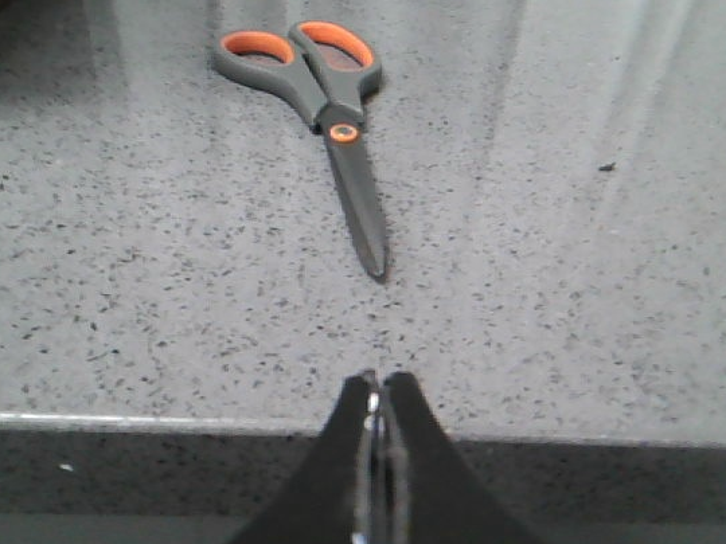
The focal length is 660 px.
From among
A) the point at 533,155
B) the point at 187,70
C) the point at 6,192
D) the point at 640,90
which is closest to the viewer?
the point at 6,192

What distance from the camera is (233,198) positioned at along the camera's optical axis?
0.770ft

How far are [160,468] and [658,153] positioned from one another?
0.241 m

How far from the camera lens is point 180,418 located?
163mm

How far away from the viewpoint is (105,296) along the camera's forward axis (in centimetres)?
19.2

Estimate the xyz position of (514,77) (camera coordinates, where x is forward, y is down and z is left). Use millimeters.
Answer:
(343, -103, -80)

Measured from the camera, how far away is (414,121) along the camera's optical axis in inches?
11.53

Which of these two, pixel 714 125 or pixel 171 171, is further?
pixel 714 125

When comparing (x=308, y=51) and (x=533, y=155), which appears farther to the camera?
(x=308, y=51)

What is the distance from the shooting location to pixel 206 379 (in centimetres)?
17.2

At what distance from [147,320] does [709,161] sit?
245mm

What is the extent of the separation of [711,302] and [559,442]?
8.5 cm

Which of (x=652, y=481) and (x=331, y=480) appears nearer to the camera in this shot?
(x=331, y=480)

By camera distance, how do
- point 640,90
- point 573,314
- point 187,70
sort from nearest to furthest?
1. point 573,314
2. point 187,70
3. point 640,90

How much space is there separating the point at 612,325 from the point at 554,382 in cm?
3.4

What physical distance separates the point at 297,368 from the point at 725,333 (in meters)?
0.131

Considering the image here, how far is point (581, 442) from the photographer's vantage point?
0.549 ft

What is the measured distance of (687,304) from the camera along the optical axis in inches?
8.32

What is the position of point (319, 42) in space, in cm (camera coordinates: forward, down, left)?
(35.5, -12.5, 2.4)

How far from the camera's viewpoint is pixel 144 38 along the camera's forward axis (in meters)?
0.336

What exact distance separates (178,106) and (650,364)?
211 mm

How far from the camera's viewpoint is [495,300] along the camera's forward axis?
0.671 feet

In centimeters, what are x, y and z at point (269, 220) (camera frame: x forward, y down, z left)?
(22.7, -1.8, 3.2)
